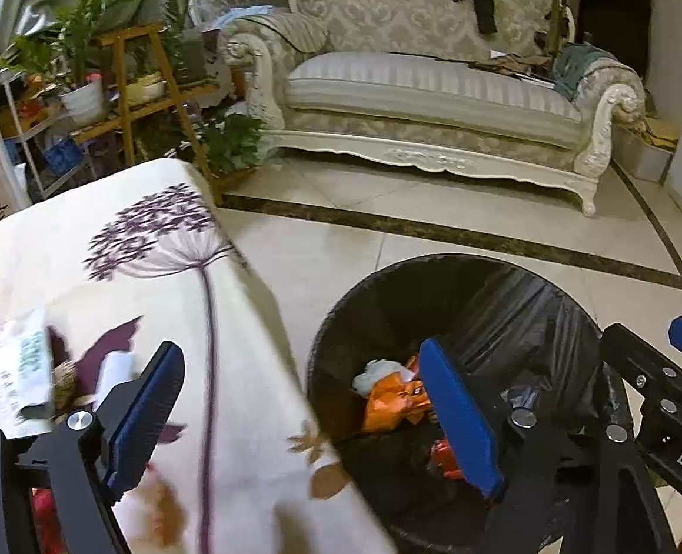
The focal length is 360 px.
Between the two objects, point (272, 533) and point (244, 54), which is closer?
point (272, 533)

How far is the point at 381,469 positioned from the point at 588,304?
1.137 m

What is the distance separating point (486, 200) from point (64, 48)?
1.687 meters

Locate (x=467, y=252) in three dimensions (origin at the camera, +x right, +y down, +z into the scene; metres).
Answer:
(0.443, -0.082, 1.207)

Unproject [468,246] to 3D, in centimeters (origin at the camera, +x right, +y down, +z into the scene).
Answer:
(45.6, -10.2, 122.9)

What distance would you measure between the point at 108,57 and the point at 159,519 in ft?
4.533

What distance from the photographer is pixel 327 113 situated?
1.404 meters

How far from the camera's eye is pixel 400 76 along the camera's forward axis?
4.079 ft

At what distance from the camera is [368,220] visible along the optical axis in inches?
52.16

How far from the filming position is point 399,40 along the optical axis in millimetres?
1593

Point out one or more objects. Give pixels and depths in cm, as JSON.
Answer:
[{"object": "black-lined trash bin", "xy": [520, 304], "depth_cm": 33.0}, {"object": "wooden plant stand", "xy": [137, 87], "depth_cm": 91.2}, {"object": "table", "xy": [238, 504], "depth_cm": 12.4}, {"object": "white-green packet", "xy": [20, 375], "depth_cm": 12.4}, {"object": "sofa", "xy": [432, 93], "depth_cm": 121.9}]

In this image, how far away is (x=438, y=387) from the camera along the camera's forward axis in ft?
0.337

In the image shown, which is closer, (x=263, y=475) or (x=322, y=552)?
(x=322, y=552)

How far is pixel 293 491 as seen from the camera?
0.427 feet

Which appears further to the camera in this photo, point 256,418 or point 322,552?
point 256,418

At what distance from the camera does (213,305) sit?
20.2 centimetres

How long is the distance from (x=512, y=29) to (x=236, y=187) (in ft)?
5.401

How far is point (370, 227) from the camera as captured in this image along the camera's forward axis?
1.293 m
